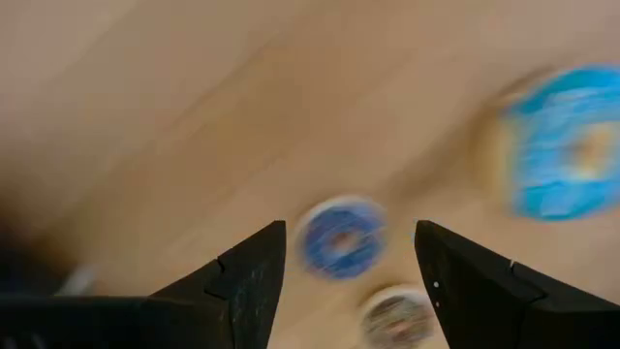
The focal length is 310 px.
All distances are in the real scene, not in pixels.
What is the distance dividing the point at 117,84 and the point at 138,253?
0.09 m

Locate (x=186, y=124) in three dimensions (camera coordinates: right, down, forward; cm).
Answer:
(-6.4, -2.7, 15.8)

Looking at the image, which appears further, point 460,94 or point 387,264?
point 387,264

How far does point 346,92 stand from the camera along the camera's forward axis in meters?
0.16

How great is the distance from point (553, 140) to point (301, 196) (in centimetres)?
13.0

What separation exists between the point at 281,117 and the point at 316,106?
0.062ft

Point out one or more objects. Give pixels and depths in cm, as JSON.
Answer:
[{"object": "small purple-iced donut", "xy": [341, 237], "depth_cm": 19.0}, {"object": "small brown donut", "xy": [395, 315], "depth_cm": 20.4}]

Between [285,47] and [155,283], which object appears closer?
[285,47]

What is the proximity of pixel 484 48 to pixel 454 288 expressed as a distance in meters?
0.14

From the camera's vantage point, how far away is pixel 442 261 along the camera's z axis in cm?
8.0

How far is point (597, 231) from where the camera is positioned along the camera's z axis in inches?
8.37

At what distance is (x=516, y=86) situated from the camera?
0.17 m

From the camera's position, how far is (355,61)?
156 mm

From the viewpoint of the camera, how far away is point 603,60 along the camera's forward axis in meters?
0.17

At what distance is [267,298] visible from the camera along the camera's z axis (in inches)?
3.38

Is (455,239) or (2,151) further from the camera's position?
(2,151)

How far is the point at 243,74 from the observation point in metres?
0.15

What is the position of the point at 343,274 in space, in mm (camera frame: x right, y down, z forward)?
(20, 62, 201)
